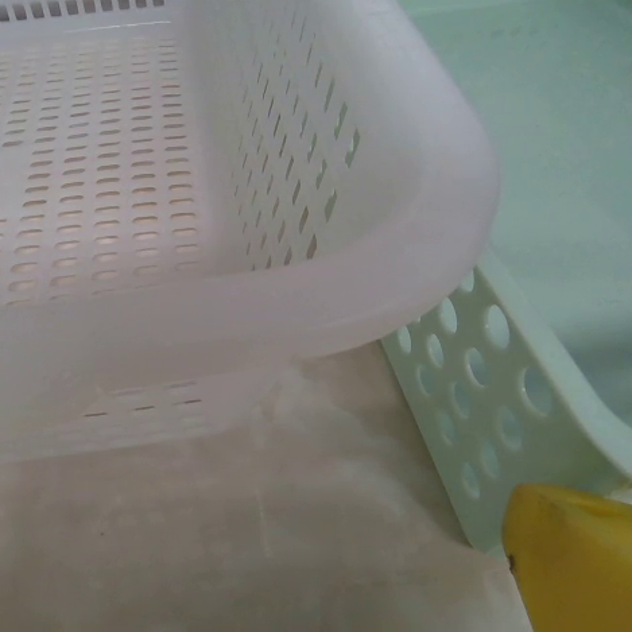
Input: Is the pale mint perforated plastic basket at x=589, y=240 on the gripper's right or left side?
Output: right
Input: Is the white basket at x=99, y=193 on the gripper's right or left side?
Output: left
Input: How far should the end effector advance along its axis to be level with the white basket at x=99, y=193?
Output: 16.5 centimeters
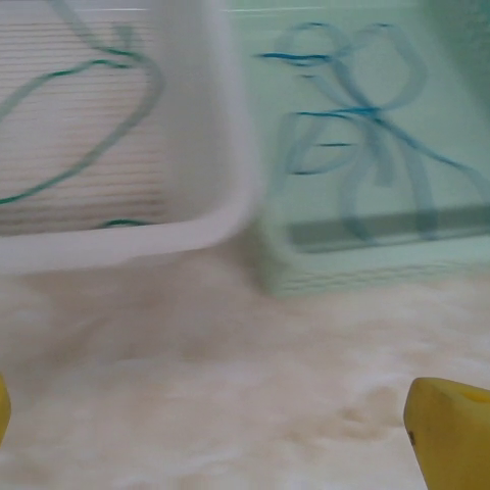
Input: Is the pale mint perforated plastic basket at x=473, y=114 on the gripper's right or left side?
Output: right
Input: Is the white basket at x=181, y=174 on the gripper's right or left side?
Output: left
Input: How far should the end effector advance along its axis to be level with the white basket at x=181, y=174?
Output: 21.7 centimeters
